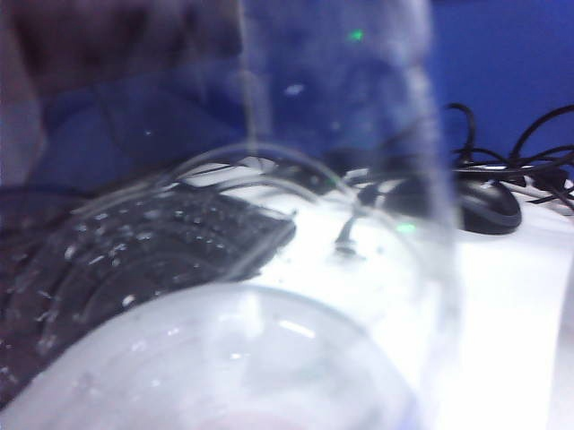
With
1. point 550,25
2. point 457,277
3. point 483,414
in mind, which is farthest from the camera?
point 550,25

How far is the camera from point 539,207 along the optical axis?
35.5cm

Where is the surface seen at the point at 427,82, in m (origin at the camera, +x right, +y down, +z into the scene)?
(0.160, -0.161, 0.494)

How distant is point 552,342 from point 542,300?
36 millimetres

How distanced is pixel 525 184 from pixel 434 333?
0.22m

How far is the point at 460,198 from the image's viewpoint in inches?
12.91

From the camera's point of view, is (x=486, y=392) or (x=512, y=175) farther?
(x=512, y=175)

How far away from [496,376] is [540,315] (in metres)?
0.06

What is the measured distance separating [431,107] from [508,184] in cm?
15.9

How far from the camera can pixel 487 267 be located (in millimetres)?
284

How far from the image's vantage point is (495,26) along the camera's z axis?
0.43 meters

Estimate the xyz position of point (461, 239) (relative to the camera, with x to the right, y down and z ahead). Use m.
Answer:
(0.129, 0.018, 0.317)

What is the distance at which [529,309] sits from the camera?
0.806 ft

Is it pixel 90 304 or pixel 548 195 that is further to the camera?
pixel 548 195

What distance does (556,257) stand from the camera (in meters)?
0.29

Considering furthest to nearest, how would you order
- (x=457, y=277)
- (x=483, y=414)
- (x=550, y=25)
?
(x=550, y=25)
(x=457, y=277)
(x=483, y=414)

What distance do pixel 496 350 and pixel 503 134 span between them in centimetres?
32.5

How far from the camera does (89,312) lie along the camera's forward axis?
25.2 centimetres

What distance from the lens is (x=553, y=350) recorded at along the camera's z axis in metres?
0.22

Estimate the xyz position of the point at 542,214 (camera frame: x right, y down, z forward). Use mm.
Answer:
(208, -1, 343)

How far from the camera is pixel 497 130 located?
47.0cm

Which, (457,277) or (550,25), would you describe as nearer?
(457,277)

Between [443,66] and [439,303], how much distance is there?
0.33m
